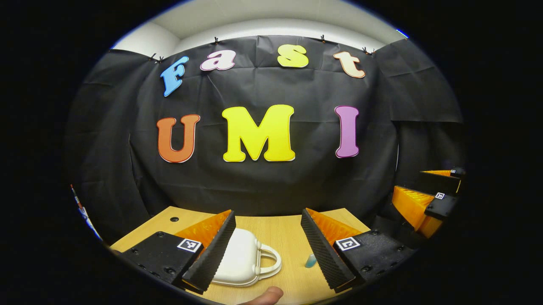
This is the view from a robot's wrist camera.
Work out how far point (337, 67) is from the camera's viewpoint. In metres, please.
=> Around 0.567 metres.
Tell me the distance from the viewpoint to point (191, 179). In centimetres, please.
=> It's about 59.7 centimetres away.
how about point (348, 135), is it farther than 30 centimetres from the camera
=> Yes.
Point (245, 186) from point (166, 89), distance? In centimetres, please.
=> About 82.8 centimetres.
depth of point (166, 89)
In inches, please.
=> Approximately 21.9 inches.
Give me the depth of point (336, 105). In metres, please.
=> 0.590 metres.
